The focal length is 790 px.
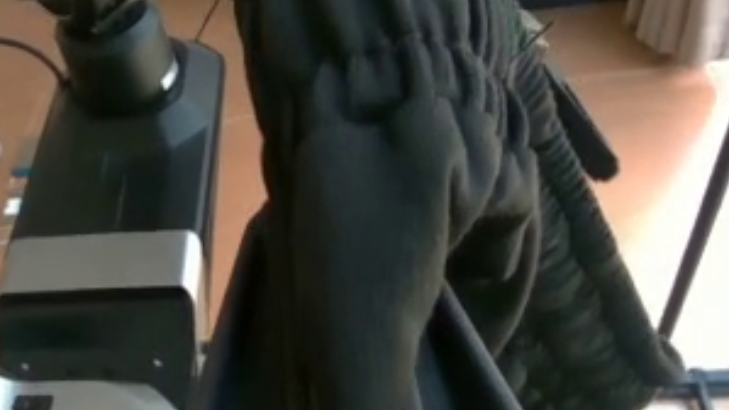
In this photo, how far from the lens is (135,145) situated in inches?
24.15

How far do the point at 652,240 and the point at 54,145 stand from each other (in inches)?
50.19

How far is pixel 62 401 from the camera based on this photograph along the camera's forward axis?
1.588 feet

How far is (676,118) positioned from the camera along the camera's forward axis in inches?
71.21

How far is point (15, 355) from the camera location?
0.522 metres

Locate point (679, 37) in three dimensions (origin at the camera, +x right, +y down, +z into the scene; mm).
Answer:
(695, -369, 1884)

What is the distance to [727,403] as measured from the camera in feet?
4.460

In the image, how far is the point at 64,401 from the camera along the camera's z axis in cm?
48.4

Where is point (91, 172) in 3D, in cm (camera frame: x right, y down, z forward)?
(-21.4, -2.6, 59.9)

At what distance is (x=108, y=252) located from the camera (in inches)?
21.60

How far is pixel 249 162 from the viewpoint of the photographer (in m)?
1.804

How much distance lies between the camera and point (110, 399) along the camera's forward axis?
0.484m

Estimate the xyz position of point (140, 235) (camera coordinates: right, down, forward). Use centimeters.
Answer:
(-16.3, 2.2, 55.7)

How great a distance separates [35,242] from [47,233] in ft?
0.041
